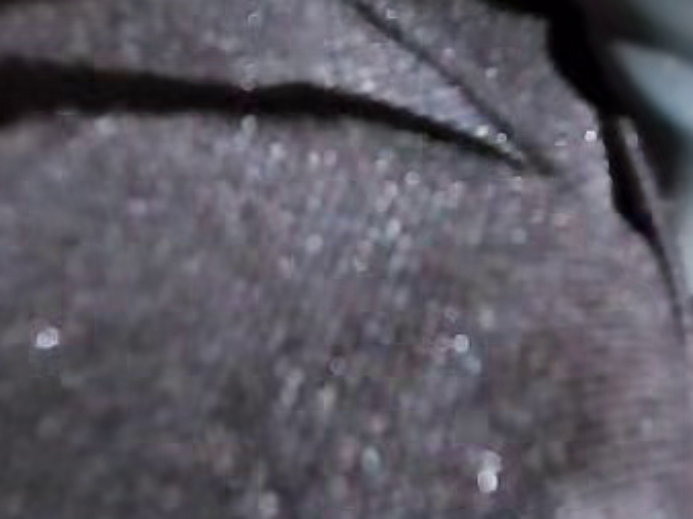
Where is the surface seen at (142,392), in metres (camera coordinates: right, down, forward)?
(-0.017, 0.011, 0.052)

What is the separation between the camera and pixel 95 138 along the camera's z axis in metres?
0.056

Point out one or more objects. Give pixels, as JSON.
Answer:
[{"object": "garment", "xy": [240, 337]}]

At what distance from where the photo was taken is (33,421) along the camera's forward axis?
0.163 feet

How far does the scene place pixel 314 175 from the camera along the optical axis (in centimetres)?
5.9

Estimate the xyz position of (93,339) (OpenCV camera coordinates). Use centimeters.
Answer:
(-2.1, 0.7, 5.3)

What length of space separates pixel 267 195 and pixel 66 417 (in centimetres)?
2.5

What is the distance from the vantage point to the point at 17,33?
58 millimetres

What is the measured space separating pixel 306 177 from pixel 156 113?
15 millimetres

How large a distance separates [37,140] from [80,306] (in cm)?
1.5

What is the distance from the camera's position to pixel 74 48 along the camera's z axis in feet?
0.192

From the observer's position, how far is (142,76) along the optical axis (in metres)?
0.060

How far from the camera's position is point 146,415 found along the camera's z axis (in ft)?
0.167

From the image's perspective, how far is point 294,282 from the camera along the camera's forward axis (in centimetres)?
5.7
